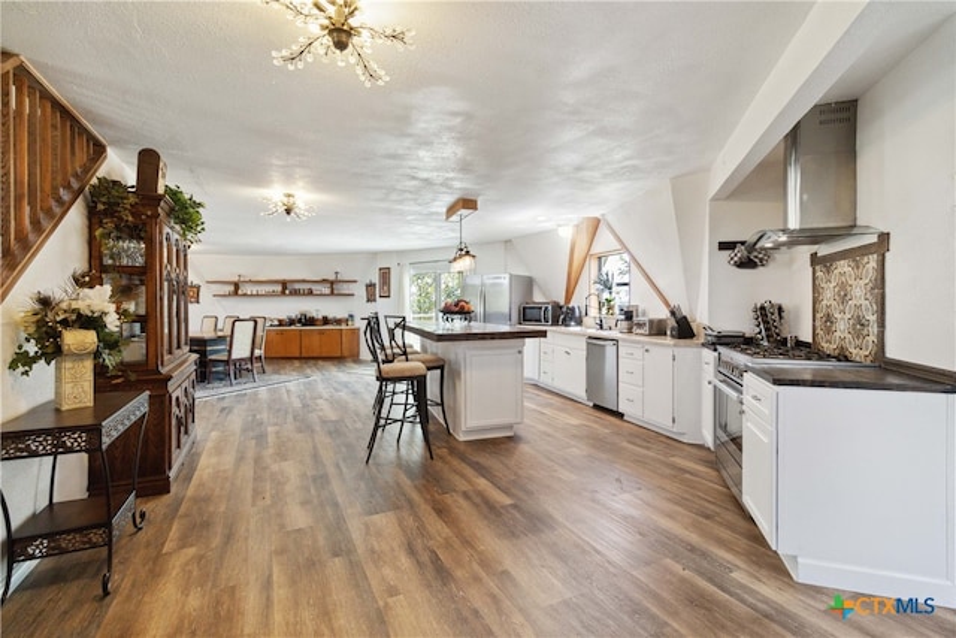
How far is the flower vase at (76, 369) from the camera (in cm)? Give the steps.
Edge pixels: (78, 328), (73, 409)
Actual size ≈ 38.5 cm
Size in the image = √((78 - 73)² + (409 - 328)²) = 81 px
Focal length ≈ 420 px
Depth = focal length × actual size / size in the image = 420 × 38.5 / 81 = 199.6 cm
